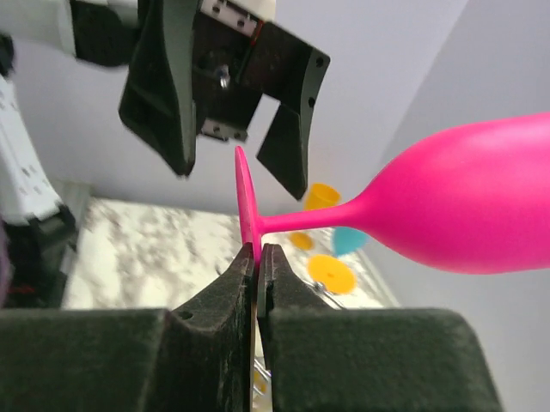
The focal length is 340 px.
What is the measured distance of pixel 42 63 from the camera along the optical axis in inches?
24.79

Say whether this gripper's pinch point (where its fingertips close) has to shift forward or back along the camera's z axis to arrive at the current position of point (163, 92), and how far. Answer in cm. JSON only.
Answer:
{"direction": "forward", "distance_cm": 5.7}

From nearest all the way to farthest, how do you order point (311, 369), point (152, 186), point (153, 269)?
point (311, 369), point (153, 269), point (152, 186)

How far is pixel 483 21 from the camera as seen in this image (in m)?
0.744

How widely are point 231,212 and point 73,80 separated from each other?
0.490 m

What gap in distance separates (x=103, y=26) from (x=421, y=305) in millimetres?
819

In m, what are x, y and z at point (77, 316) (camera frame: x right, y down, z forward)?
(-0.020, 0.011, 0.034)

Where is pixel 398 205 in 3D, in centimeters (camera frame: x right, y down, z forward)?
(5.6, -0.1, 15.4)

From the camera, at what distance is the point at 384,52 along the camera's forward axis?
804 mm

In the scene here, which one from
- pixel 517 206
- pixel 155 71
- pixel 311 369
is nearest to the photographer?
pixel 311 369

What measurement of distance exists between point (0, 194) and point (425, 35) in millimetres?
909

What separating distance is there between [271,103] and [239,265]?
0.735m

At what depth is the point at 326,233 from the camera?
1.016m

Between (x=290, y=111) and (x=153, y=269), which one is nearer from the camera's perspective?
(x=290, y=111)

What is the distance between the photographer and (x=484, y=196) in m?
0.142

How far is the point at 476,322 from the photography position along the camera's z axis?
681mm

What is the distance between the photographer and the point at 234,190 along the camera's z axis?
0.925 metres

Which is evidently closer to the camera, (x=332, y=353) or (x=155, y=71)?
(x=332, y=353)

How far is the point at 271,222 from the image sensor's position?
15.7 cm

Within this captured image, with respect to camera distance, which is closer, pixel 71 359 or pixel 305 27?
pixel 71 359

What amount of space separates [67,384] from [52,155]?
0.866 meters

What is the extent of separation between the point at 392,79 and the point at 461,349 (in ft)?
3.054

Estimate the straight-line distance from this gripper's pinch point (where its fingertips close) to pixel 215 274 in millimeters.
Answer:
606

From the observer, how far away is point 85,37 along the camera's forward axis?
12.50 inches

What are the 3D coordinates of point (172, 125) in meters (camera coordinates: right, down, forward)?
(-0.061, -0.048, 0.198)

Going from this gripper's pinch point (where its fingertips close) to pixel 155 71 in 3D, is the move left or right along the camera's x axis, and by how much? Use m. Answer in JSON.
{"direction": "left", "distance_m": 0.069}

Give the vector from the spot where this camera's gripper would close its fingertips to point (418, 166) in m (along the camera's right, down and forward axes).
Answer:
(0.072, -0.037, 0.005)
